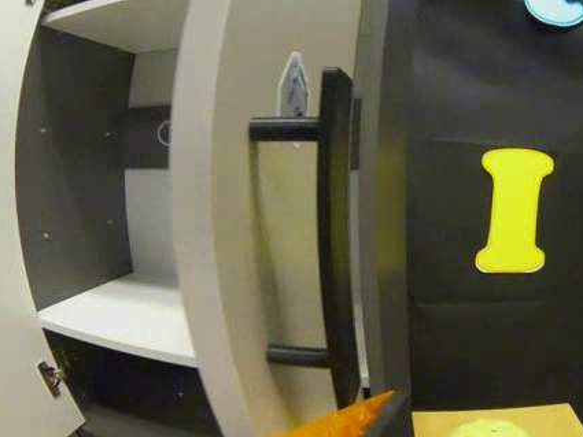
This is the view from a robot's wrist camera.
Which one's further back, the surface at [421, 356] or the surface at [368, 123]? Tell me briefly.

The surface at [421, 356].

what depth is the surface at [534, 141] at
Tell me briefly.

Looks like 872 millimeters.

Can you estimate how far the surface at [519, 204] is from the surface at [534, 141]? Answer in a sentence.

I'd say 175 millimeters.

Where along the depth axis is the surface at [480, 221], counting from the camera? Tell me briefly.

Maybe 935 millimeters.

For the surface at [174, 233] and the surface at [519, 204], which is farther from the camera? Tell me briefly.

Probably the surface at [519, 204].

